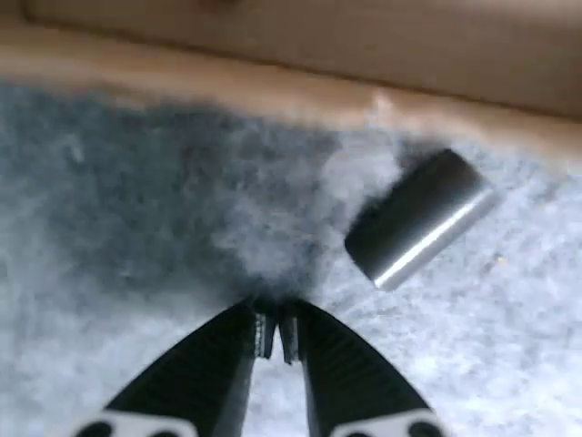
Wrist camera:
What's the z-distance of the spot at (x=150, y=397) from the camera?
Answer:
3.2 inches.
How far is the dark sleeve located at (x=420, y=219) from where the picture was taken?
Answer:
4.6 inches.
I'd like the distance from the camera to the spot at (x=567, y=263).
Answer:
5.3 inches.
